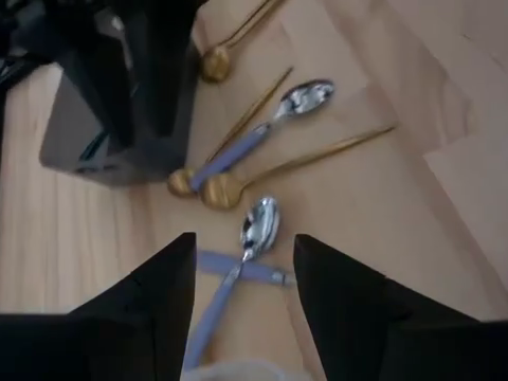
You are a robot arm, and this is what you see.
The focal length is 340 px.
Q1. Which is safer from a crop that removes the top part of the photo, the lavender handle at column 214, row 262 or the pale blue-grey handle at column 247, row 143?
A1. the lavender handle

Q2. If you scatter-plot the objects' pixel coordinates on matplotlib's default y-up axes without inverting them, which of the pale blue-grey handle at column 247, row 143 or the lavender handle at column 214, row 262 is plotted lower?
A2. the pale blue-grey handle

